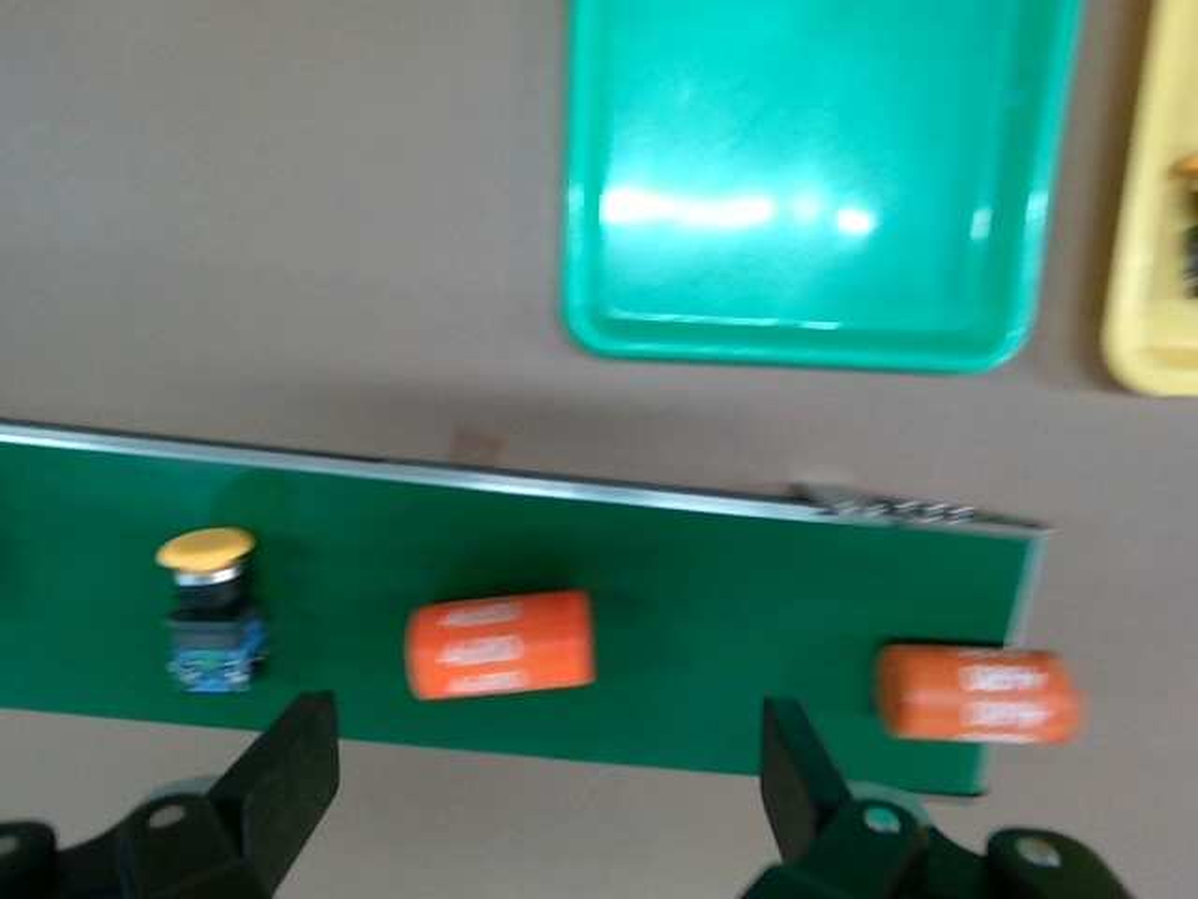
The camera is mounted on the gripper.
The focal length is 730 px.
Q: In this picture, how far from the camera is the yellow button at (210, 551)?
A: 13.7 in, roughly.
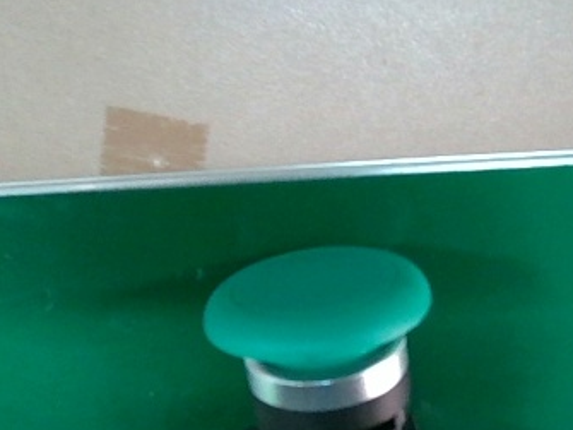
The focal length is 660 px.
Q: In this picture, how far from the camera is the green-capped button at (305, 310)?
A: 4.7 in, roughly.
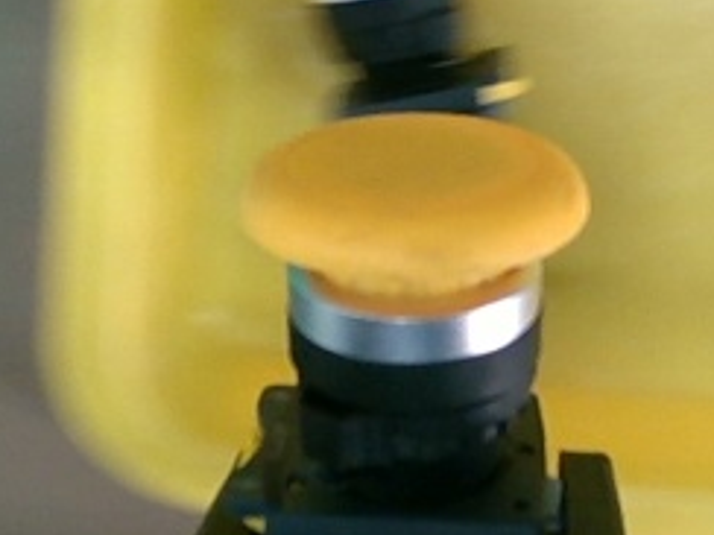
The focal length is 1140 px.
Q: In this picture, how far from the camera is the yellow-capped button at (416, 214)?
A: 5.0 in, roughly.
